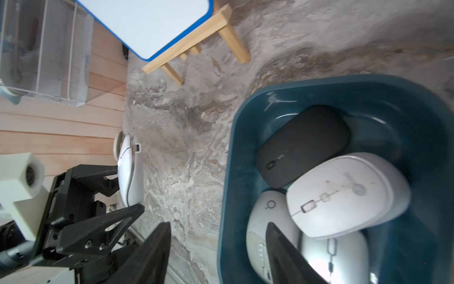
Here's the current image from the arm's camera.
axial distance tip to the white mouse at column 270, row 210: 7.9 centimeters
the white mouse at column 270, row 210 left/right of gripper: Right
